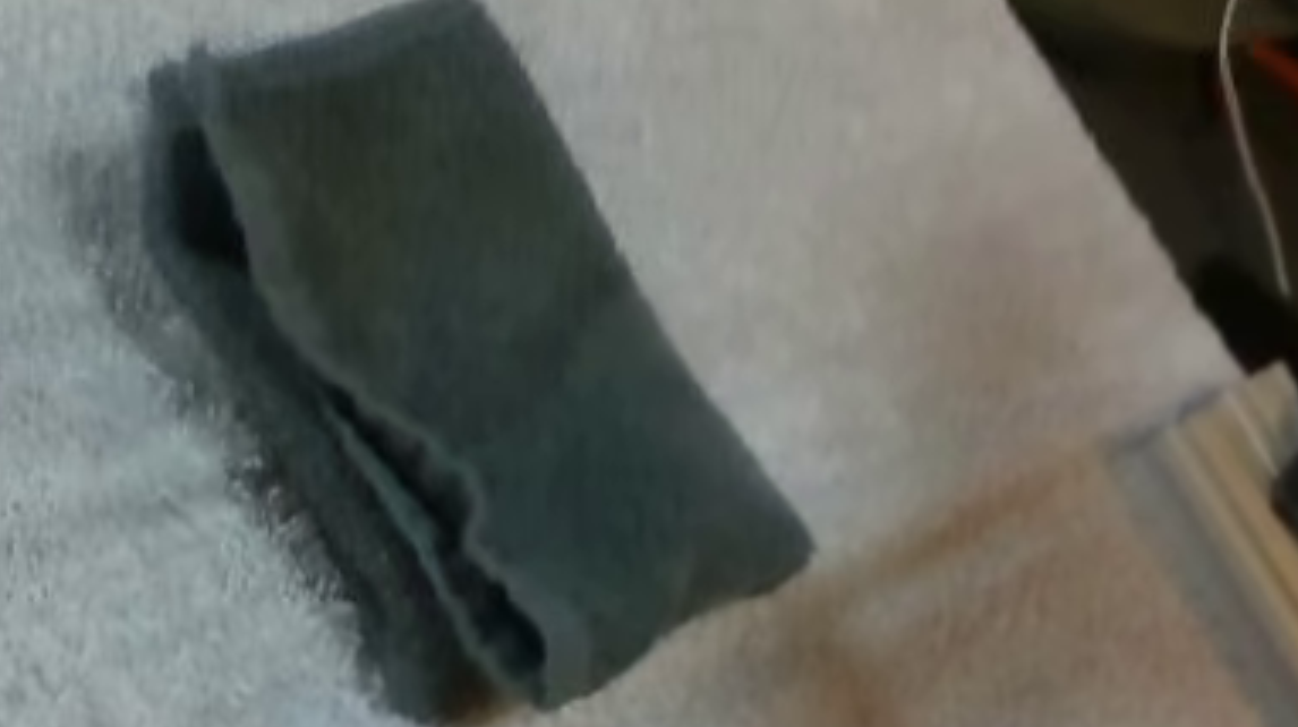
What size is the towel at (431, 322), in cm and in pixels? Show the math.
Physical size ≈ 14.6 cm
Endpoints: (276, 49), (627, 666)
Size in the image = √((627 - 276)² + (666 - 49)²) = 710 px
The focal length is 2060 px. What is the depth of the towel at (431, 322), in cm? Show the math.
Distance = focal length × physical size / size in the image = 2060 × 14.6 / 710 = 42.4 cm
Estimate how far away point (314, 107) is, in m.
0.426
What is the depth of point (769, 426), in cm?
50.5
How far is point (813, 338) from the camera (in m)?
0.526
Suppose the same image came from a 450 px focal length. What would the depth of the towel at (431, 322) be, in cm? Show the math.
Distance = focal length × physical size / size in the image = 450 × 14.6 / 710 = 9.3 cm
